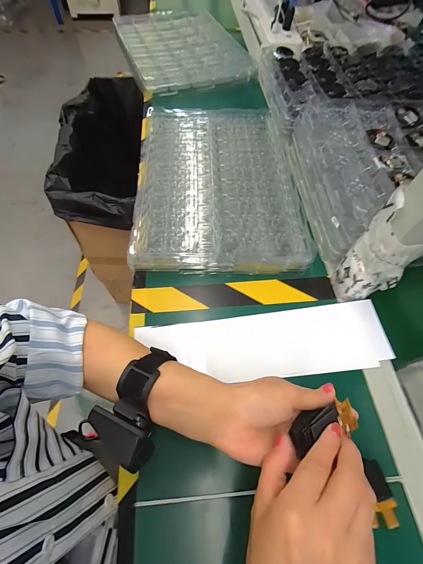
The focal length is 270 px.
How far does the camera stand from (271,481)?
212 mm

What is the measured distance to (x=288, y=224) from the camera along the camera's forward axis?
428 mm

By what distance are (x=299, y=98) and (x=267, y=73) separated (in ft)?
0.39

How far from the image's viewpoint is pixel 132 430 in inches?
9.52

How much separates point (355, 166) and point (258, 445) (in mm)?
422

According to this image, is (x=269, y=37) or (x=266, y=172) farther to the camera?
(x=269, y=37)

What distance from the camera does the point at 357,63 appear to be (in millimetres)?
634

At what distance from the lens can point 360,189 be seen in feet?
1.35

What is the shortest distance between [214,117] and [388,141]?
1.073 feet

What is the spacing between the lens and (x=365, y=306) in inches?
15.45

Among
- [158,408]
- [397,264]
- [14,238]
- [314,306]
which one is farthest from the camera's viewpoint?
[14,238]

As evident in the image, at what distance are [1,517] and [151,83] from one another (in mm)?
760

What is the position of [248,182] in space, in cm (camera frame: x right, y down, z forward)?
(6.3, -17.4, 46.5)

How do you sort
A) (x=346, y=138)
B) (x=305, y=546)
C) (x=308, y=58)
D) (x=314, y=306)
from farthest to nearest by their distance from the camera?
1. (x=308, y=58)
2. (x=346, y=138)
3. (x=314, y=306)
4. (x=305, y=546)

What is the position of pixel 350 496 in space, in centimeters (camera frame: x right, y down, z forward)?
(9.3, 14.4, 18.8)

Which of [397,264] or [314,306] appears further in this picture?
[314,306]

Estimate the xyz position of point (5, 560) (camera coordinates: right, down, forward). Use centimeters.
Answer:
(-13.9, 18.6, 18.3)

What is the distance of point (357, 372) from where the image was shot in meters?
0.35

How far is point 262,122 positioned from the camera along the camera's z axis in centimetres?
55.1

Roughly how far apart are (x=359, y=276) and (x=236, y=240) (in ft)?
0.57

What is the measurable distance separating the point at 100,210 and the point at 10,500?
0.60 meters

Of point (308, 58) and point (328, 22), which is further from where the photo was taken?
point (328, 22)

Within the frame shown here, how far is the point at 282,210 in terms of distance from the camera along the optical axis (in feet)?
1.44
